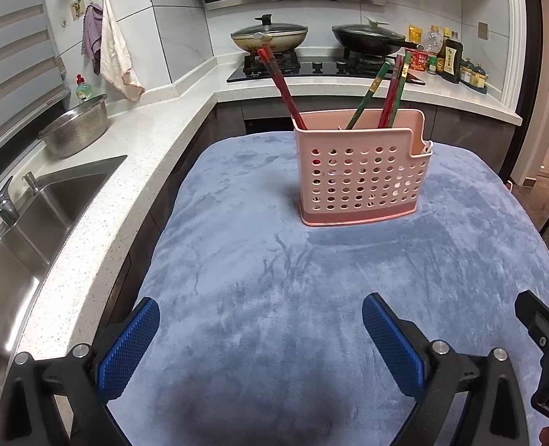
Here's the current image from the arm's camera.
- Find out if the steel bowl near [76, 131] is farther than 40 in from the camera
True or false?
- False
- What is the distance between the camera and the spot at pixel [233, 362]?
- 8.7 in
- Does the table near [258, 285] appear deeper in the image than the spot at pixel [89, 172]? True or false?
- False
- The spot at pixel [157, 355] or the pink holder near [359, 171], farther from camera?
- The pink holder near [359, 171]
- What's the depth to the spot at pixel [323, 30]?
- 38.2 in
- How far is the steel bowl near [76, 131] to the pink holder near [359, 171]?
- 28.7 in
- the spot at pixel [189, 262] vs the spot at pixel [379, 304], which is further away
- The spot at pixel [189, 262]
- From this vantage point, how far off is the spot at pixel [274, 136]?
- 21.5 in
